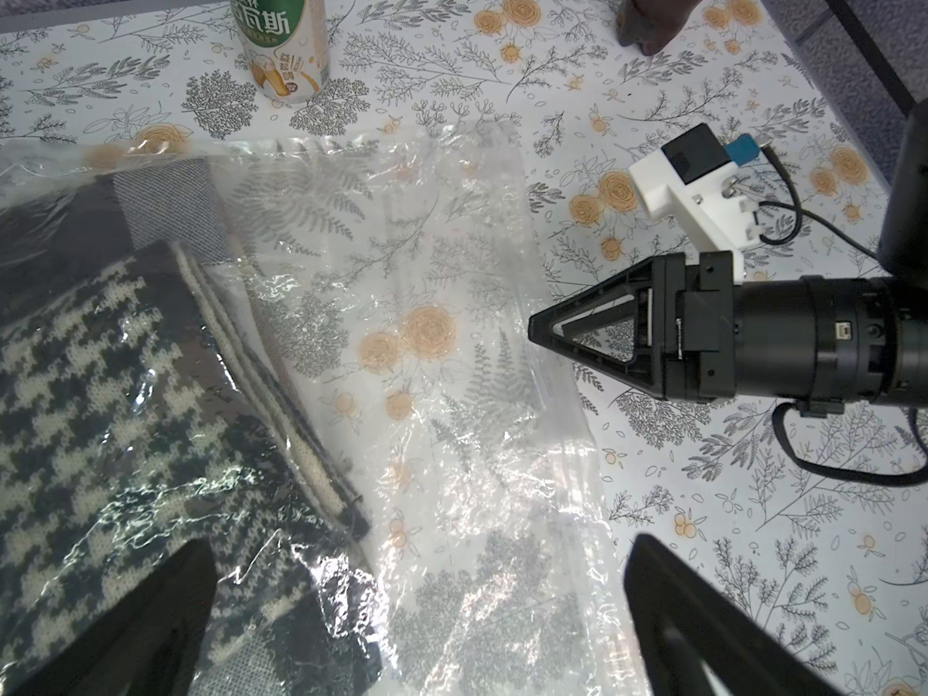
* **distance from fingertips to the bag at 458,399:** 0.215 m.
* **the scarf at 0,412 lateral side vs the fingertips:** Left.
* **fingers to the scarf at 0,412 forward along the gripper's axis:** 0.085 m.
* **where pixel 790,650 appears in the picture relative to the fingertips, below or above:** Below.
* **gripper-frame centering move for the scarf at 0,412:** 0.180 m left, 0.030 m down.
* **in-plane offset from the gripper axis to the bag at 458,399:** 0.033 m right, 0.101 m down.
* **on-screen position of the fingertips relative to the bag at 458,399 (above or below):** Below.
